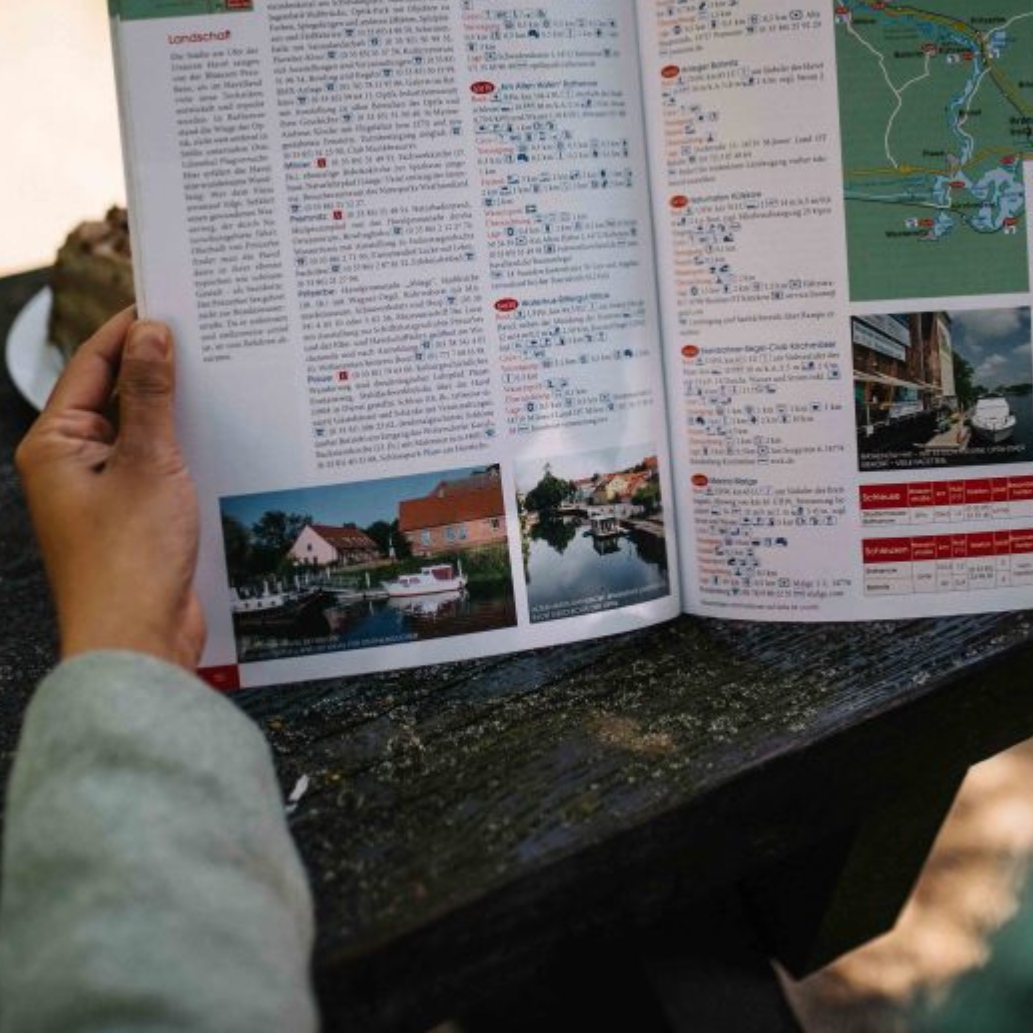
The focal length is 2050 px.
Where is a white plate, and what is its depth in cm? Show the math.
Location: (32, 352)
Endpoints: (32, 298), (36, 408)
Span in the image = sqrt((36 - 32)^2 + (408 - 298)^2) = 110 px
Actual span: about 5.2 cm
Depth = focal length * actual span / span in the image = 2050 * 5.2 / 110 = 96.9 cm
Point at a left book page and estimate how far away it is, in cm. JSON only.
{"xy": [398, 252], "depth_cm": 76.6}
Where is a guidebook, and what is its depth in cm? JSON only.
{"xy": [650, 228], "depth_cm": 79.4}
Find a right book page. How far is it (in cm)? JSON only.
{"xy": [904, 210], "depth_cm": 78.1}
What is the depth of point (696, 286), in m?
0.788
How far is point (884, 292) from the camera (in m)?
0.782
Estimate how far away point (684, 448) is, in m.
0.801
